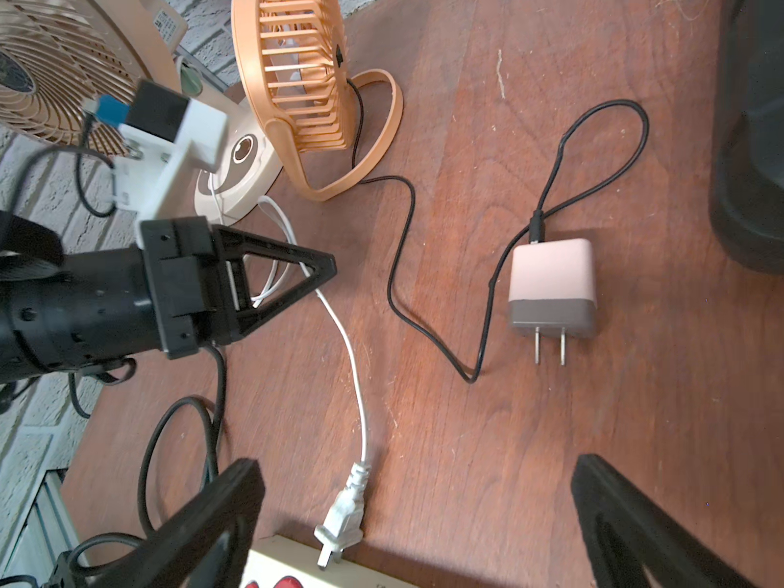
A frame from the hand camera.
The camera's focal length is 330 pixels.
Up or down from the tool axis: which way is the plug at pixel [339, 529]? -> down
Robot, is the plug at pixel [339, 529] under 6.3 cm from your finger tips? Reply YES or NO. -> NO
